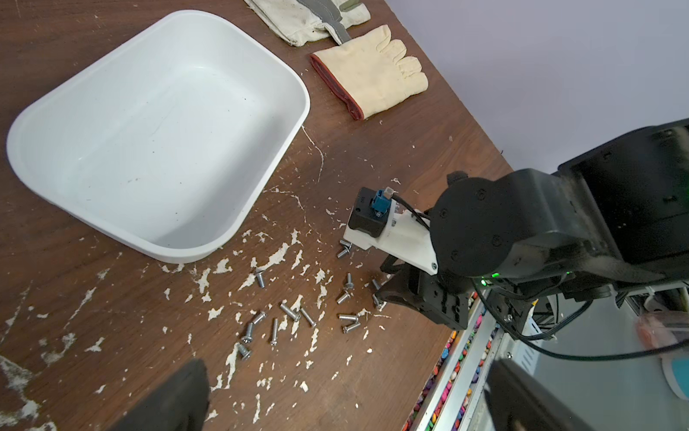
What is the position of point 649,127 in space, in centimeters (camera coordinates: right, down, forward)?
(15.6, -4.2, 14.8)

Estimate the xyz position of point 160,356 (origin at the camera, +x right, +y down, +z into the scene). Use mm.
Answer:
(-150, 107, 239)

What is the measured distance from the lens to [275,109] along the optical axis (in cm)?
36.0

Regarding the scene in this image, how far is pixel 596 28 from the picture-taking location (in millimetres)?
501

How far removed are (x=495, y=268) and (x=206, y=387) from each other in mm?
124

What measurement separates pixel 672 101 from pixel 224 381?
773 millimetres

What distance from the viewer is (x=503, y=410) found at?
0.087 m

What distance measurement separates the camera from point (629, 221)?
0.498 ft

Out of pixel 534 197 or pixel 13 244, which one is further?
pixel 13 244

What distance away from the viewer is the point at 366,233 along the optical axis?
0.255 meters

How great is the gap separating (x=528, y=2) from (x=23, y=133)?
73.1cm

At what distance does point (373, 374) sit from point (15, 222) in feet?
1.118

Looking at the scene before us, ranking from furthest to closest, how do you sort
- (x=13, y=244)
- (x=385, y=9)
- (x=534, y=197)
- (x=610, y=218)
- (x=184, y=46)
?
(x=385, y=9), (x=184, y=46), (x=13, y=244), (x=610, y=218), (x=534, y=197)

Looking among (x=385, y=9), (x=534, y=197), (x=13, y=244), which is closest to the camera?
(x=534, y=197)

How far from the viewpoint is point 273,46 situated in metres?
0.429

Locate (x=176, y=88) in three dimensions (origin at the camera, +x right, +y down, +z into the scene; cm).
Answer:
(-19.1, -13.5, 32.7)

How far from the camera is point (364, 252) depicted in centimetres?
37.3

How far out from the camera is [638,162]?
14.8cm

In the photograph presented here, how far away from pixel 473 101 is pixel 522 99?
0.100 meters

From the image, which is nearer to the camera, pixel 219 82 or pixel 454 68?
pixel 219 82

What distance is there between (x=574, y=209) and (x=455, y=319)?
146 mm

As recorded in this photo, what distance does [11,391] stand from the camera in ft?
0.640

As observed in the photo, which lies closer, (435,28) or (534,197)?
(534,197)
